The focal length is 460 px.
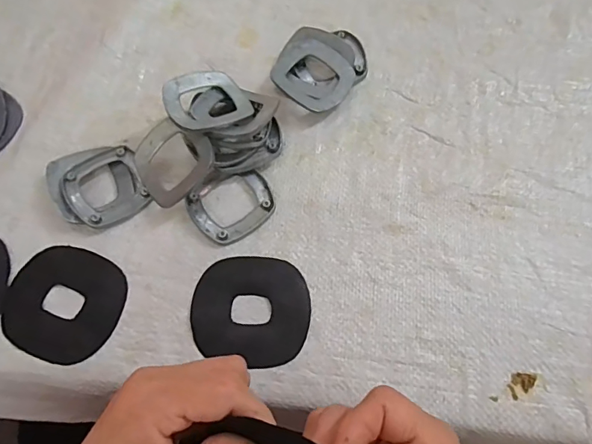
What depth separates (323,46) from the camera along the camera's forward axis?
1.272ft

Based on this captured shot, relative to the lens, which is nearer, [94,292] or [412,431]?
[412,431]

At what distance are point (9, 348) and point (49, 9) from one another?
0.30 meters

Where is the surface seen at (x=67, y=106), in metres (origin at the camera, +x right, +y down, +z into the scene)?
(-0.190, -0.095, 0.384)

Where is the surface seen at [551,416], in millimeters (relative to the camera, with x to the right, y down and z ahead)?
(167, 127, 304)

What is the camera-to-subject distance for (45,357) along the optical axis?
316 millimetres

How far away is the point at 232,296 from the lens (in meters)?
0.33

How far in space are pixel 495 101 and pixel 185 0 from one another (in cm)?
28.9

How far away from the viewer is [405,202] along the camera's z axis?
1.164 feet

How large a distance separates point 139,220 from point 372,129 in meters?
0.20

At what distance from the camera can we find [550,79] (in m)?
0.39

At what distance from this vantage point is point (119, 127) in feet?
1.26

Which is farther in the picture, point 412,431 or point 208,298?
point 208,298

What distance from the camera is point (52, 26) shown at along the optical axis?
0.42 m

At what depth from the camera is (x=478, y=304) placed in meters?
0.33

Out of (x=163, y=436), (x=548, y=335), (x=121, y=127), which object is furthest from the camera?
(x=121, y=127)

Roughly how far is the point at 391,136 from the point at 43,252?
0.927ft

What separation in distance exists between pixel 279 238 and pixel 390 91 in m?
0.16

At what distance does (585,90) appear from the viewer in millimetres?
391

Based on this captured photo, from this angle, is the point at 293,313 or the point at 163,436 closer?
the point at 163,436

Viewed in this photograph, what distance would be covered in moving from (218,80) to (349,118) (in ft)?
0.36

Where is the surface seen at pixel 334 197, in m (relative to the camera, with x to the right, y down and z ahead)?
(0.030, -0.019, 0.358)

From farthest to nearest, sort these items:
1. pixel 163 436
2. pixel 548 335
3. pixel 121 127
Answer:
pixel 121 127
pixel 548 335
pixel 163 436
